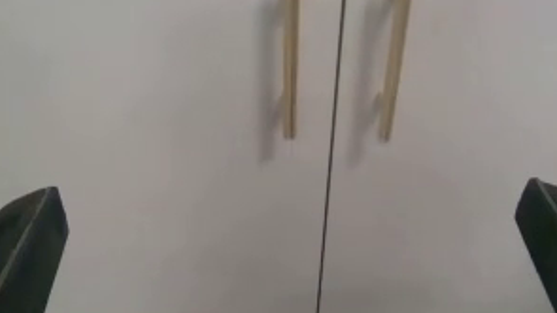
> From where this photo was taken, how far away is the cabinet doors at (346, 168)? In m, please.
0.523 m
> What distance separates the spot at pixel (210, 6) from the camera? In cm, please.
43.4 cm
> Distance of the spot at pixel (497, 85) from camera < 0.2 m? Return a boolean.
false
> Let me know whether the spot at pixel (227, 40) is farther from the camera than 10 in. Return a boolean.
true
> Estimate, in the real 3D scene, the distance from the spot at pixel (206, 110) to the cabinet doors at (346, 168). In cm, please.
12.8 cm
